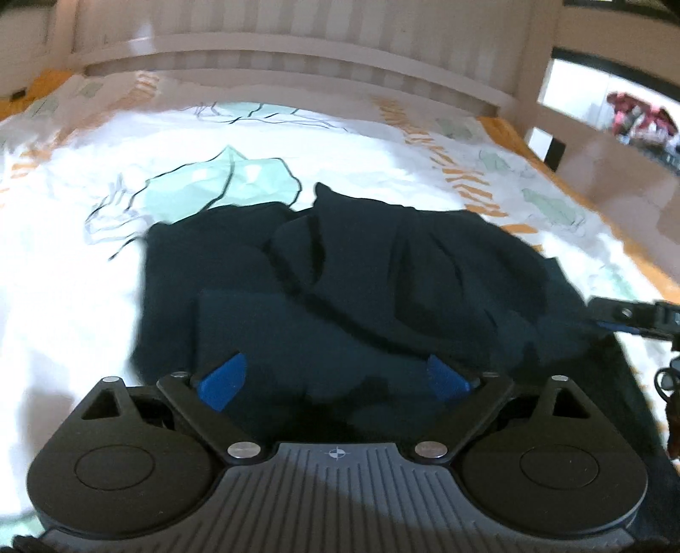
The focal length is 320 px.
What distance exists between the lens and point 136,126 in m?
0.53

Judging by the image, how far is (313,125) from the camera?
61.4 cm

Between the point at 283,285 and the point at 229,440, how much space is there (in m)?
0.18

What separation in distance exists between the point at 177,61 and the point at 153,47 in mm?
119

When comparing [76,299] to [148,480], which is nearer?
[148,480]

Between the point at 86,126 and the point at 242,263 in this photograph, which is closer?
the point at 242,263

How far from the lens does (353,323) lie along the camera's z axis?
0.684ft

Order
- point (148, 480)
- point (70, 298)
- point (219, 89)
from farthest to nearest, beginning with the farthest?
point (219, 89)
point (70, 298)
point (148, 480)

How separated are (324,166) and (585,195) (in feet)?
2.84

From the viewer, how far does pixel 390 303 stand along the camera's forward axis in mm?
225

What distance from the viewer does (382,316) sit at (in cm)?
21.5

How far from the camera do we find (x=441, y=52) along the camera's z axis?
0.91 m

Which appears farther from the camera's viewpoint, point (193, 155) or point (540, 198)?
point (540, 198)

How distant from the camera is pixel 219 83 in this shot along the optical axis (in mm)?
858

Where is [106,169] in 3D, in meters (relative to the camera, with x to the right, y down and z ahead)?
(-0.357, -0.180, 0.371)

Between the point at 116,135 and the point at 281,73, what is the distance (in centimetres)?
66.0

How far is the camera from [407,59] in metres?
0.91

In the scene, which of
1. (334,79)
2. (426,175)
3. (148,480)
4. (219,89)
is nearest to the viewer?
(148,480)

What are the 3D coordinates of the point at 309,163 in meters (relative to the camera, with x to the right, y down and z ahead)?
(-0.041, -0.189, 0.468)

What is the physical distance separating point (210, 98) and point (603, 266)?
3.364 ft

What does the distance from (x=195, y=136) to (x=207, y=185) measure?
0.21m

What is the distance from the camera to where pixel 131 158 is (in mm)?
403

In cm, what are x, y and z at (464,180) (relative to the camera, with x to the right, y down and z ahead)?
(24.3, -19.7, 53.8)
